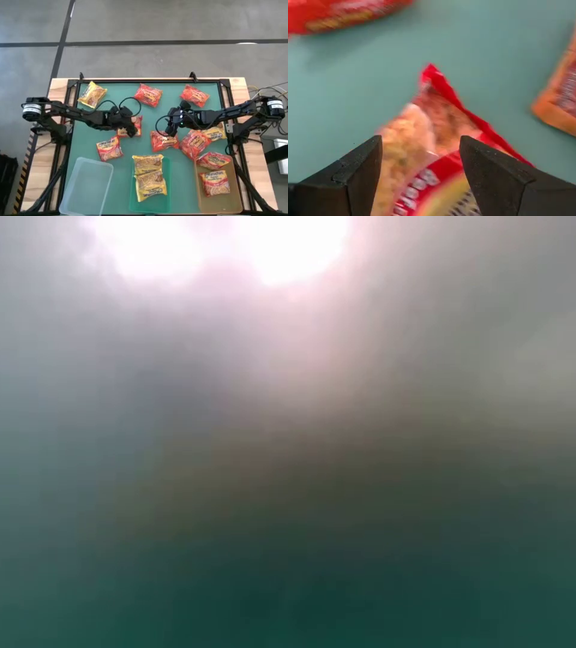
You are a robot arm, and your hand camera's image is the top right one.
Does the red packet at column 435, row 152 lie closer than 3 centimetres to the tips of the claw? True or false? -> true
